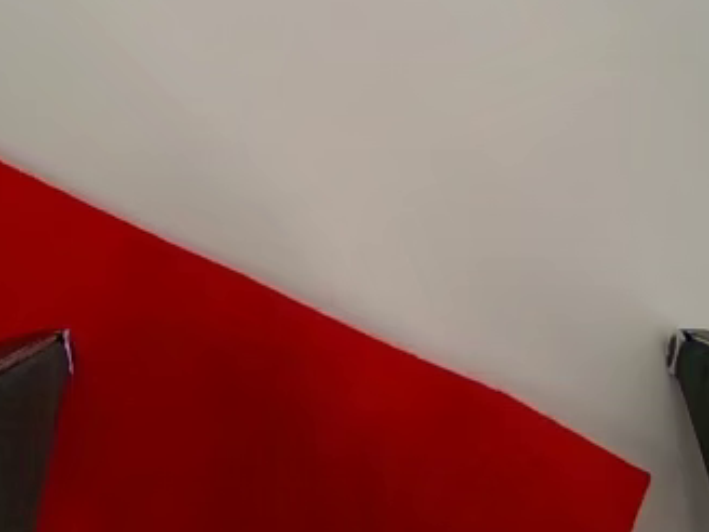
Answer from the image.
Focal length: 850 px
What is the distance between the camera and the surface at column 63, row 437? Estimated at 10.0cm.
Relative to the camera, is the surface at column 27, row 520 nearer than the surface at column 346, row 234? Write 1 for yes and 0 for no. 1
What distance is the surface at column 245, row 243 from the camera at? Roughly 10.7cm.
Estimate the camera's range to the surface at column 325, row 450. Its depth is about 9.9cm.
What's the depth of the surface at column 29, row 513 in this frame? The depth is 8.3cm.
